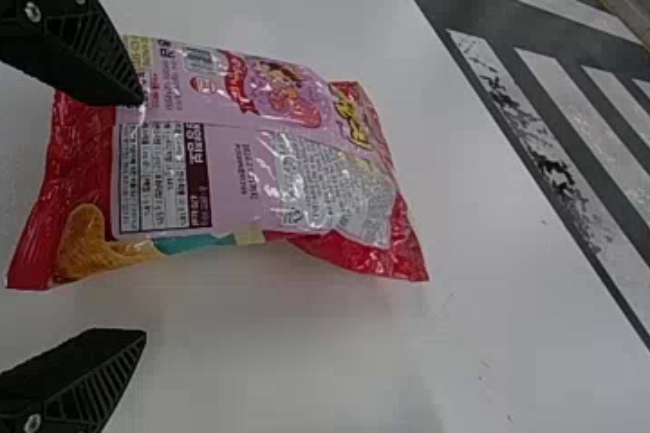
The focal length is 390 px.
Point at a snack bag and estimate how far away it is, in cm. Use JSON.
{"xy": [244, 161], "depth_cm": 19.5}
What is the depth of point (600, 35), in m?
4.231
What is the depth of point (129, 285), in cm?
21.3
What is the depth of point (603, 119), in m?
2.895
